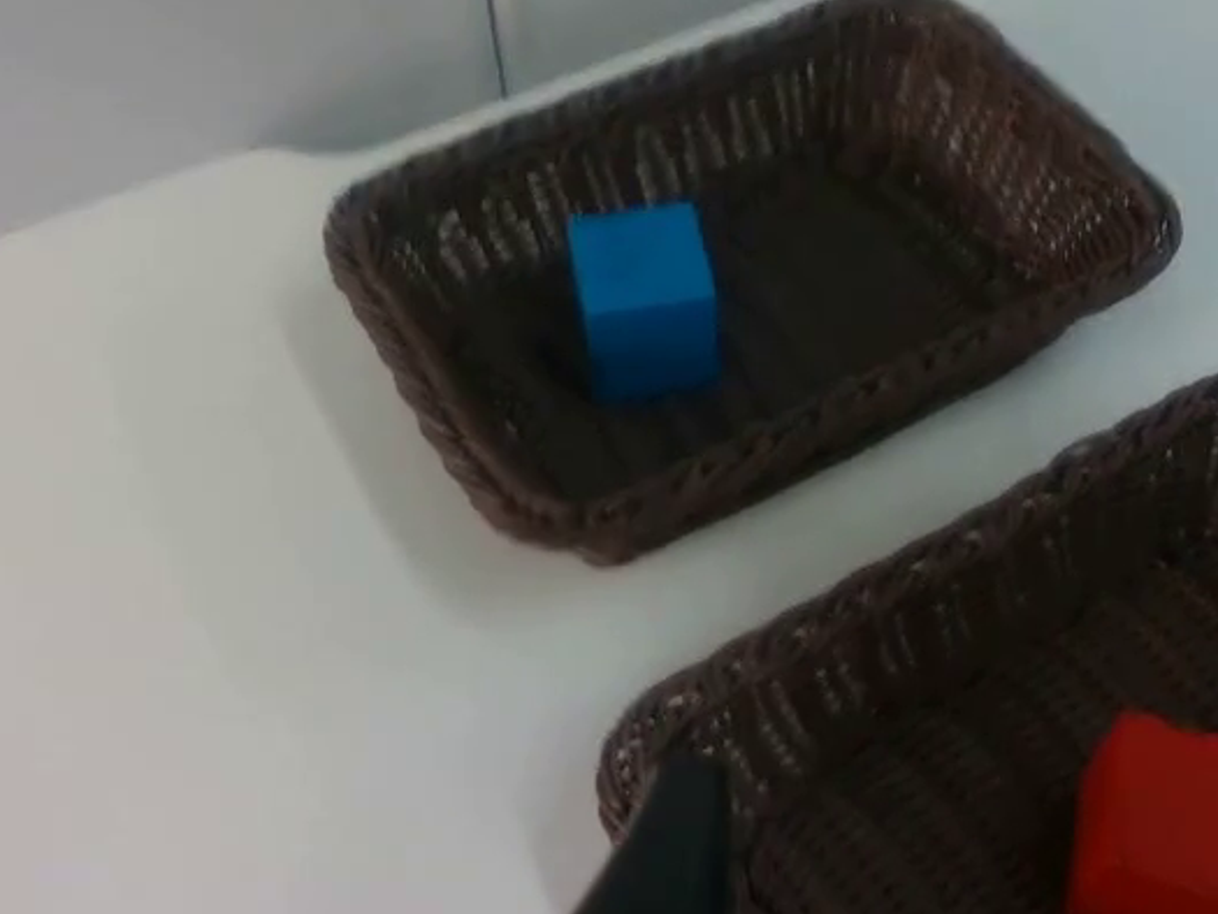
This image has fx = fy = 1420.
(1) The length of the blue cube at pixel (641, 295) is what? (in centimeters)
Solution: approx. 7.3 cm
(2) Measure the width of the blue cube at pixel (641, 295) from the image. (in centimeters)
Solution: approx. 5.0 cm
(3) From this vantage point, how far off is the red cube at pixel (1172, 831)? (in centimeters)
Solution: approx. 40.9 cm
